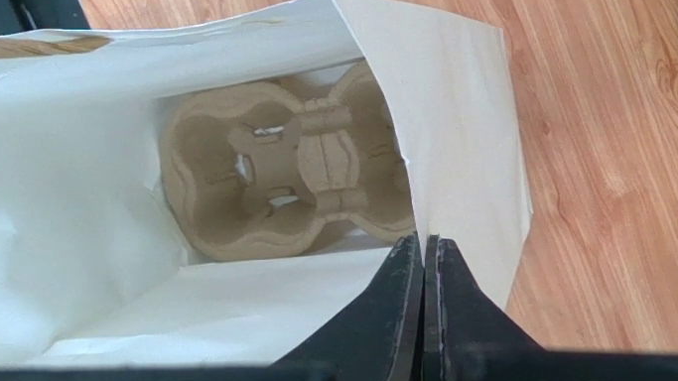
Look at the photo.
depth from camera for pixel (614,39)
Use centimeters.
Somewhere near 43.7 centimeters.
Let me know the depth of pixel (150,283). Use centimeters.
Its depth is about 37.9 centimeters.
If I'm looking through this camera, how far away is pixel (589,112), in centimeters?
Approximately 44.1 centimeters.
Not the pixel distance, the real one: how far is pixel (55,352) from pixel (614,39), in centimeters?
My estimate is 39.6 centimeters.
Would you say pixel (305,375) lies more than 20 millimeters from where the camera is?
Yes
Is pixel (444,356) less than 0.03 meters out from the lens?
No
